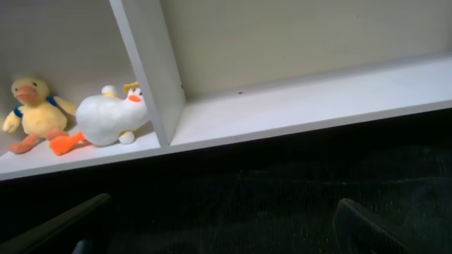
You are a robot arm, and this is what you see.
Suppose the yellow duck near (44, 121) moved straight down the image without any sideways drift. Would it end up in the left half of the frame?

Yes

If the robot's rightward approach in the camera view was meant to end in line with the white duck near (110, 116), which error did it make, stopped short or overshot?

Overshot

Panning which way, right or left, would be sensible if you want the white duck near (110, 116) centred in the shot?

Left

